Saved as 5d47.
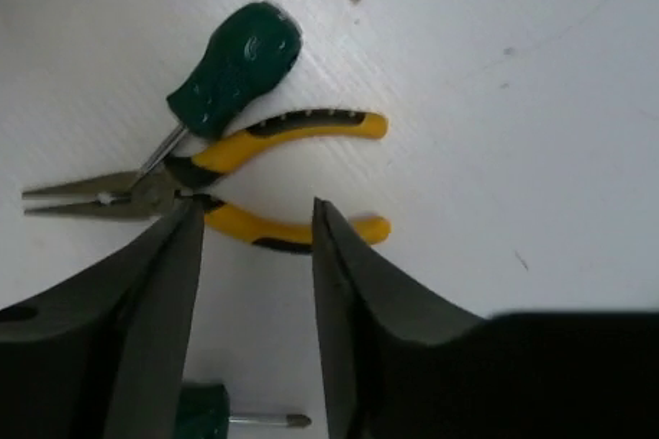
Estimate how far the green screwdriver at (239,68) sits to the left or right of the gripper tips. left by 10 mm
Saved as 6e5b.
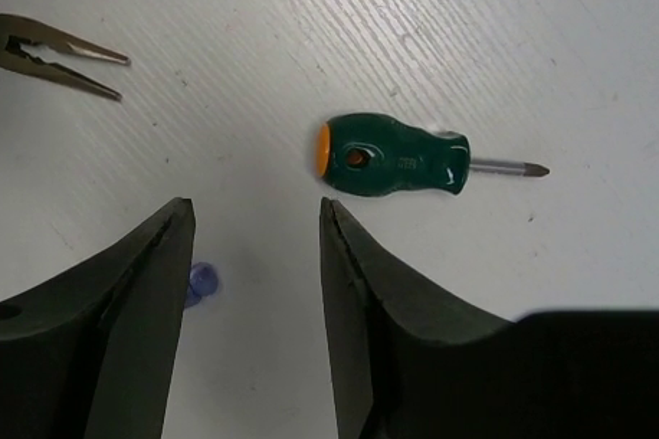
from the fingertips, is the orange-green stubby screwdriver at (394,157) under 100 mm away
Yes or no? yes
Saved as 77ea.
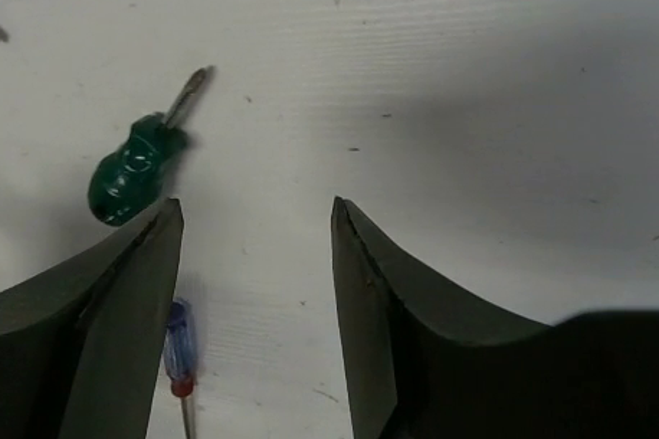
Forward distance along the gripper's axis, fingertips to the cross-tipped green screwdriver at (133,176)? 75 mm
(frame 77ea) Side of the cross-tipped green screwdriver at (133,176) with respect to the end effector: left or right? left
